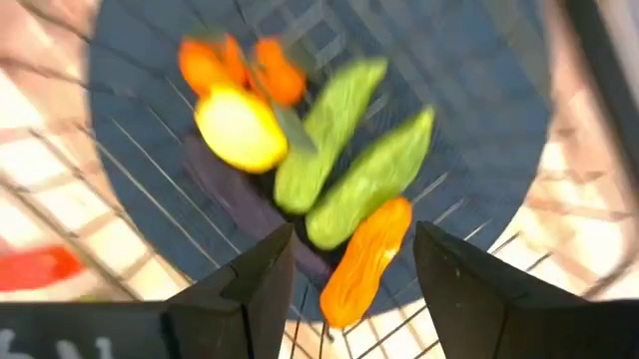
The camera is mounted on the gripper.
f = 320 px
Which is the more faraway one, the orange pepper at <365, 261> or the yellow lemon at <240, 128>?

the orange pepper

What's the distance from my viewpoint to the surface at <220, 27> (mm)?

approximately 244 millimetres

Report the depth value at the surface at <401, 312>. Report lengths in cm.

approximately 30.8 centimetres

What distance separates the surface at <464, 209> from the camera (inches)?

approximately 11.5 inches

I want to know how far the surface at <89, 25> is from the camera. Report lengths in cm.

approximately 23.6 centimetres

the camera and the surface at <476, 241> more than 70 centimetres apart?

no

